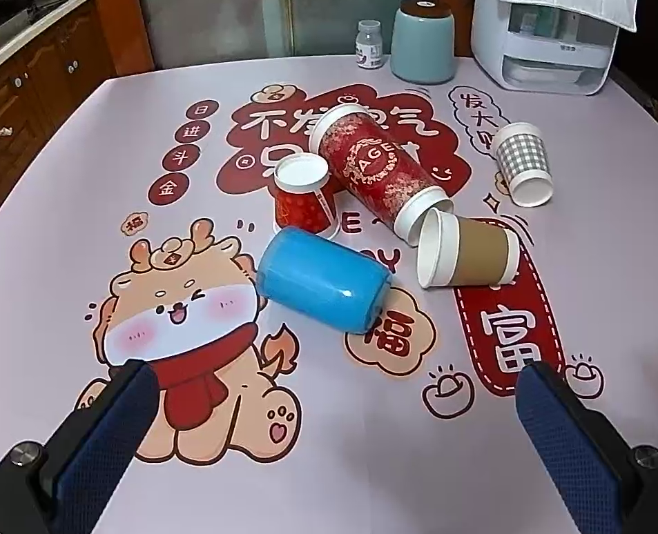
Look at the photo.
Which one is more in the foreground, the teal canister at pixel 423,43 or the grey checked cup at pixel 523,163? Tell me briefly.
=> The grey checked cup, by the look of it.
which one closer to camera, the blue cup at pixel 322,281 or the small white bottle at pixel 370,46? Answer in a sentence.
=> That would be the blue cup.
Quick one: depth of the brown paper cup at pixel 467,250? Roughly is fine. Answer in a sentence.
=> The brown paper cup at pixel 467,250 sits about 36 cm away.
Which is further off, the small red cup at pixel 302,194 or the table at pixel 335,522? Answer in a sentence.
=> The small red cup is further away.
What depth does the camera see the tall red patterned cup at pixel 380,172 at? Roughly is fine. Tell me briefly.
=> Looks like 42 cm.
